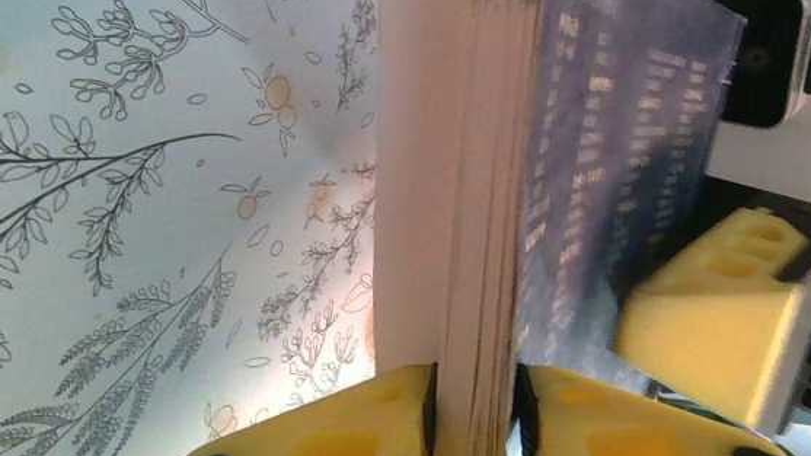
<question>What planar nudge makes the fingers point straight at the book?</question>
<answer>Right: 0.0 in; up: 1.1 in</answer>
